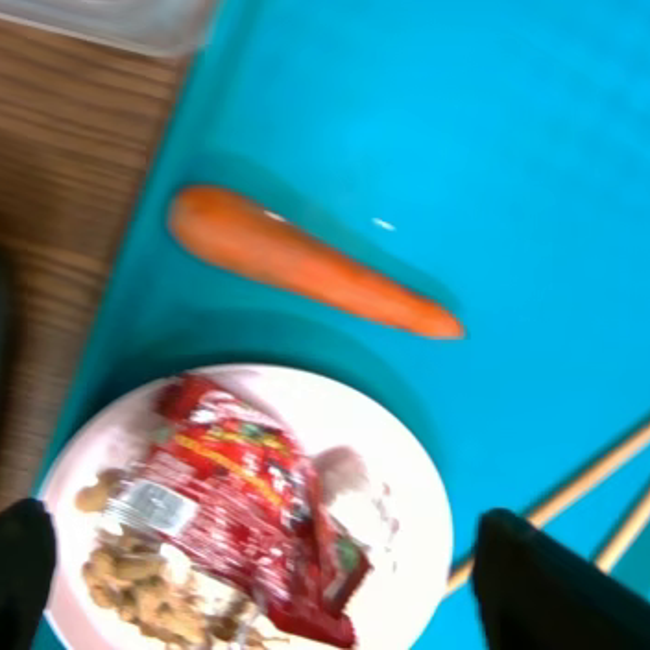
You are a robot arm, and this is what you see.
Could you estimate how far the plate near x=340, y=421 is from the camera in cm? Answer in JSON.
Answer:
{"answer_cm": 26}
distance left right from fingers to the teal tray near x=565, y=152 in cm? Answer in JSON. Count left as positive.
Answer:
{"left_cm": -12}
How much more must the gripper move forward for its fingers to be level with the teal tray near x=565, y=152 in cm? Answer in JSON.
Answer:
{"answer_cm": 18}
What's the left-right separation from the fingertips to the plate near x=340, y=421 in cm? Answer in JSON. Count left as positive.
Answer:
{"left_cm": -3}
